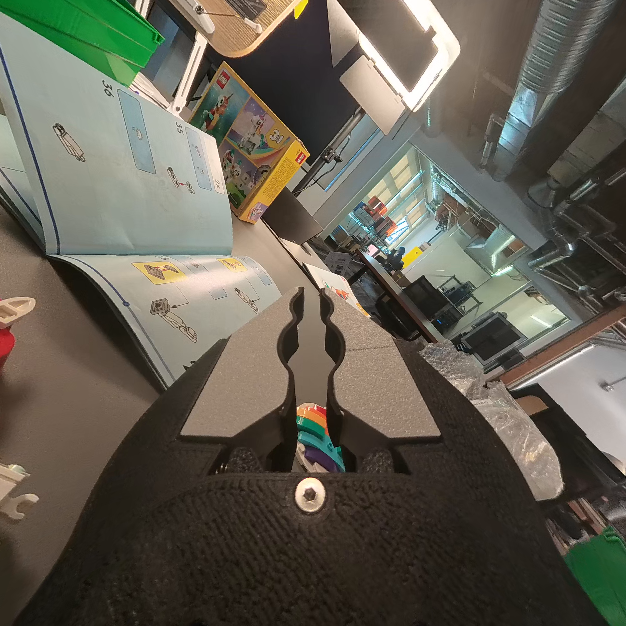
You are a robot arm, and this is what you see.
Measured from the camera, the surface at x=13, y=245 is 13.7 cm away.
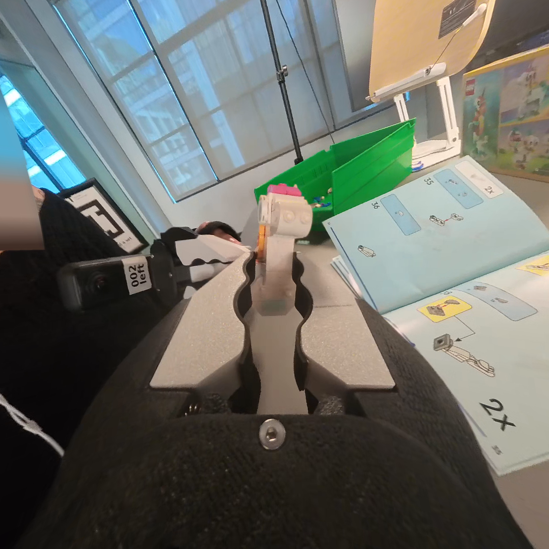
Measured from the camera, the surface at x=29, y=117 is 261.6 cm away.
